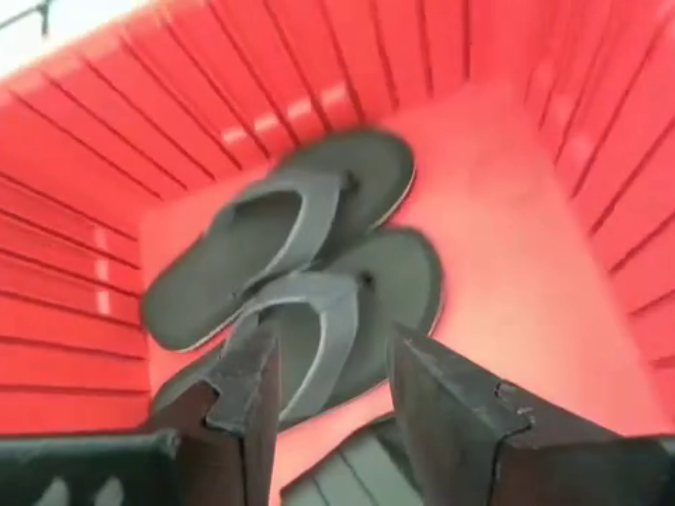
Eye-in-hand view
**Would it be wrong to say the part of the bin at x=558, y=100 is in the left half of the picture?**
yes

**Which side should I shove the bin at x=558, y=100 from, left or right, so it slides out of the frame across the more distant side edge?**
right

